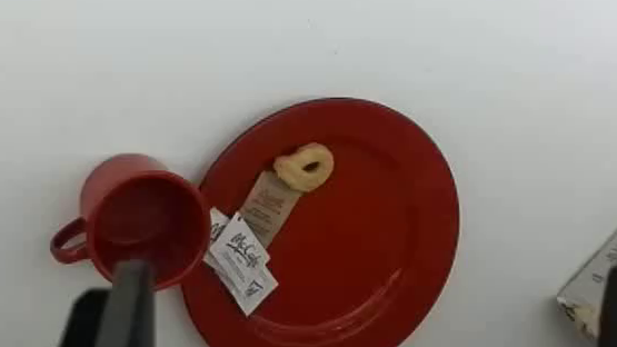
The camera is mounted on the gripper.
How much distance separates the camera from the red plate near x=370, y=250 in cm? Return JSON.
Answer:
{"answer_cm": 73.5}
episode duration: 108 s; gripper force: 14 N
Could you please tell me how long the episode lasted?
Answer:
The episode lasted 108 seconds.
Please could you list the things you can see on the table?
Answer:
I can see a red mug, a red plate, a pale ring-shaped snack, some white and brown paper packets, and part of a box at the right edge.
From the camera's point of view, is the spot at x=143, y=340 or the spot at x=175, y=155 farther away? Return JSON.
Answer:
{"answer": "spot at x=175, y=155"}
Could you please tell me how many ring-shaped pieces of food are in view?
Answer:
There is one ring-shaped piece of food in view.
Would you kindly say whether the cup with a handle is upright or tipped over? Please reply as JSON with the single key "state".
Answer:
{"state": "upright"}
